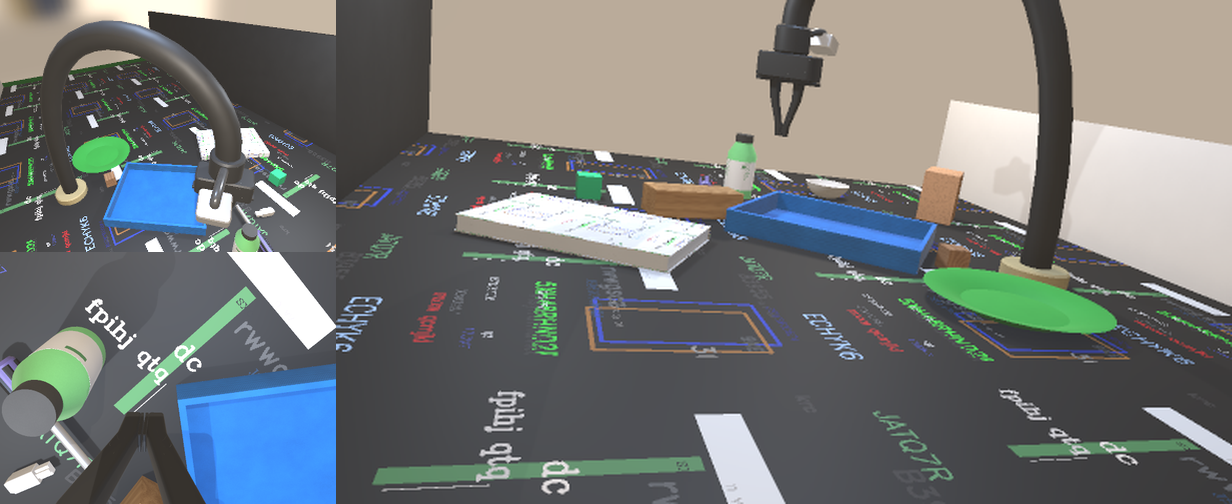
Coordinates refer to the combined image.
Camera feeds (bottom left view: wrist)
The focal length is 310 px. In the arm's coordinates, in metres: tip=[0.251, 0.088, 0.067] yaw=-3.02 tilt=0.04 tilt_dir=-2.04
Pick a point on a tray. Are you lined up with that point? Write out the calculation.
Tray: pixel (311, 434)
Spot straight below the gripper: (151, 352)
Offset right in the picture ≈ 0.156 m
Offset up in the picture ≈ -0.082 m
Picture right, in the arm's axes = (cos(yaw), sin(yaw)) = (cos(-3.02), sin(-3.02)) = (-0.993, -0.121)
Picture up, in the arm's axes = (-sin(yaw), cos(yaw)) = (0.121, -0.993)
Move = offset right × picture right + offset up × picture up = 0.156 × (-0.993, -0.121) + (-0.082) × (0.121, -0.993) = (-0.165, 0.063) m
Target = tip + move = (0.251, 0.088) + (-0.165, 0.063) = (0.086, 0.151) m
Distance to move = √((-0.165)² + 0.063²) = 0.177 m
Lined up (within 0.02 m)? 0.177 ≥ 0.02, so no
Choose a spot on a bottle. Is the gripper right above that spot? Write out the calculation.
Bottle: pixel (53, 381)
Spot straight below the gripper: (151, 352)
Offset right in the picture ≈ -0.055 m
Offset up in the picture ≈ 0.011 m (measured parallel to the ground, though from here the point appears below the landing spot)
Picture right, in the arm's axes = (cos(yaw), sin(yaw)) = (cos(-3.02), sin(-3.02)) = (-0.993, -0.121)
Picture up, in the arm's axes = (-sin(yaw), cos(yaw)) = (0.121, -0.993)
Move = offset right × picture right + offset up × picture up = -0.055 × (-0.993, -0.121) + 0.011 × (0.121, -0.993) = (0.056, -0.004) m
Target = tip + move = (0.251, 0.088) + (0.056, -0.004) = (0.307, 0.084) m
Distance to move = √(0.056² + (-0.004)²) = 0.056 m
Lined up (within 0.02 m)? 0.056 ≥ 0.02, so no
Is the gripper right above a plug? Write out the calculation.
Plug: pixel (28, 477)
Spot straight below the gripper: (151, 352)
Offset right in the picture ≈ -0.118 m
Offset up in the picture ≈ -0.124 m
Picture right, in the arm's axes = (cos(yaw), sin(yaw)) = (cos(-3.02), sin(-3.02)) = (-0.993, -0.121)
Picture up, in the arm's axes = (-sin(yaw), cos(yaw)) = (0.121, -0.993)
Move = offset right × picture right + offset up × picture up = -0.118 × (-0.993, -0.121) + (-0.124) × (0.121, -0.993) = (0.102, 0.137) m
Target = tip + move = (0.251, 0.088) + (0.102, 0.137) = (0.353, 0.225) m
Distance to move = √(0.102² + 0.137²) = 0.171 m
Lined up (within 0.02 m)? 0.171 ≥ 0.02, so no
